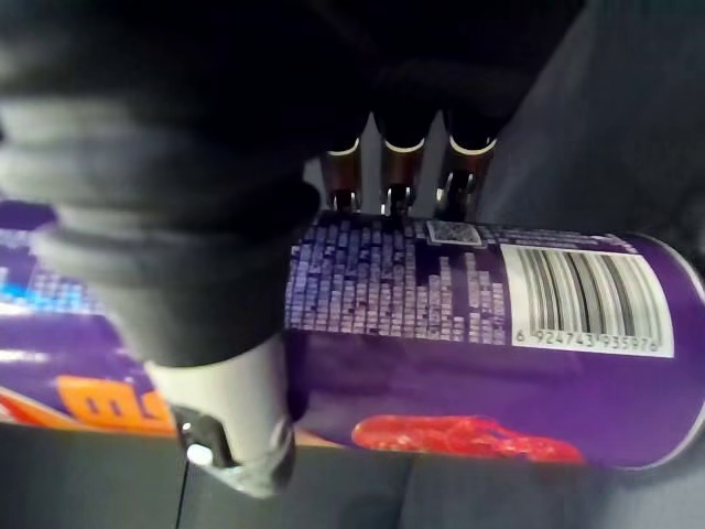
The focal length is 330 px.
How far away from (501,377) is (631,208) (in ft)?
0.355

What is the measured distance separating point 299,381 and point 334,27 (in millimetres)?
76

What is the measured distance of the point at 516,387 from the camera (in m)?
0.087

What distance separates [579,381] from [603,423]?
1.5 cm

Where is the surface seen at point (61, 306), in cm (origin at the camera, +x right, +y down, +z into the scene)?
(-7.3, 0.8, 8.6)

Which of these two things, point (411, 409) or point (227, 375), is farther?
point (411, 409)

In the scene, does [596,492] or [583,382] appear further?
[596,492]

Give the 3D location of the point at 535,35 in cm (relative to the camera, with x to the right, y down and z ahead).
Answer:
(3.6, -4.5, 6.2)

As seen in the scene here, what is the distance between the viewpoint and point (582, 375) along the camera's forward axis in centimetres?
8.6

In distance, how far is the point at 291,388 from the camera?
8.9 centimetres

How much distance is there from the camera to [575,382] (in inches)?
3.39

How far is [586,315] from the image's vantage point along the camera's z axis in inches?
3.48

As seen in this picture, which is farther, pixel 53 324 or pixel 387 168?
pixel 387 168

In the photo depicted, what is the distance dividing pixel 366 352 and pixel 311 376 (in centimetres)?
1.6

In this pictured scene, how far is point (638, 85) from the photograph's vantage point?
138mm

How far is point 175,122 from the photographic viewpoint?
4.0 centimetres

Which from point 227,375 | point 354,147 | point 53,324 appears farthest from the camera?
point 354,147

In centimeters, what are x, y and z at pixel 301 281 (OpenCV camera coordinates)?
(-1.1, 0.1, 9.0)

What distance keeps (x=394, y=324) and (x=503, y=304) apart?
0.097 feet

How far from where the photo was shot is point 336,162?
0.410 feet

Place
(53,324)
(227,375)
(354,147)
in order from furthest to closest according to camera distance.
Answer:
1. (354,147)
2. (53,324)
3. (227,375)

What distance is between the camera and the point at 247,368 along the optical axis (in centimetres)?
6.7
